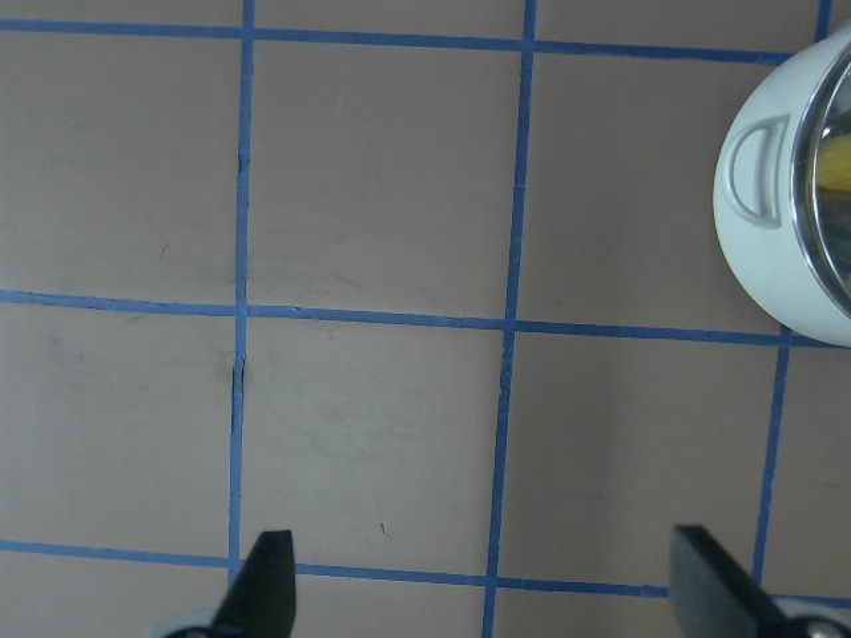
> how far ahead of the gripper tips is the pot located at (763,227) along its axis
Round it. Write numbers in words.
Twenty-seven centimetres
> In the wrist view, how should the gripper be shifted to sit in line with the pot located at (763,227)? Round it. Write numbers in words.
Right by twenty-two centimetres and up by nine centimetres
